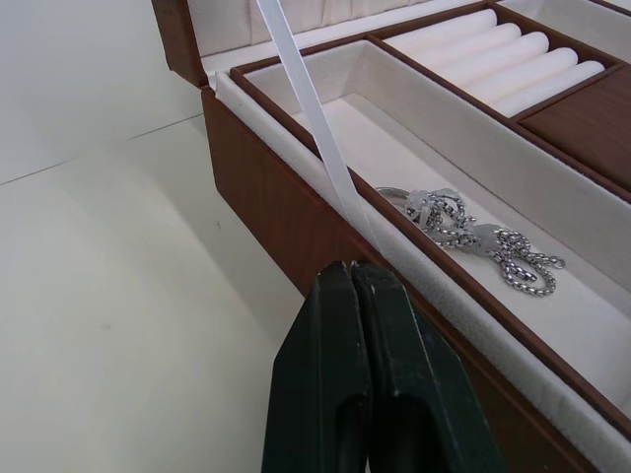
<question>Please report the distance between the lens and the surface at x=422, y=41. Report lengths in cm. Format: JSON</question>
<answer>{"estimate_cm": 16}</answer>
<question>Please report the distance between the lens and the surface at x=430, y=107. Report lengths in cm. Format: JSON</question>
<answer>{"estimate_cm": 14}</answer>
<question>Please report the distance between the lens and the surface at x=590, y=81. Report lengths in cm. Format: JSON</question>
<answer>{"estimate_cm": 15}</answer>
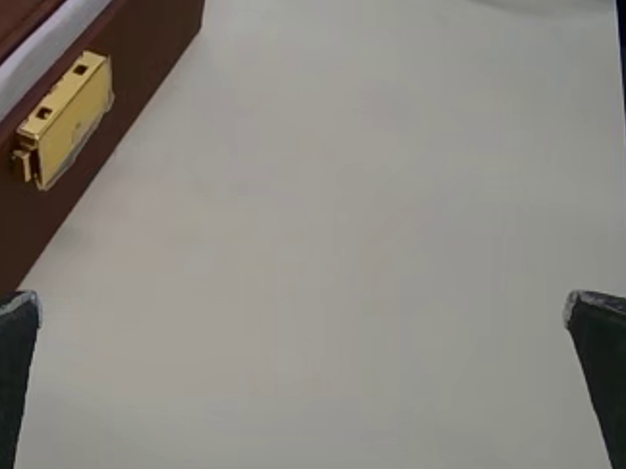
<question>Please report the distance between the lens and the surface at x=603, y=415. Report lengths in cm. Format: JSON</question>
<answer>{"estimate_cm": 9}</answer>
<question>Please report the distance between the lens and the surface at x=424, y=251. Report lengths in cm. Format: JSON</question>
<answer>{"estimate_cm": 23}</answer>
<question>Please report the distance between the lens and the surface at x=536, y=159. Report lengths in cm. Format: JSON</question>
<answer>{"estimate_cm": 27}</answer>
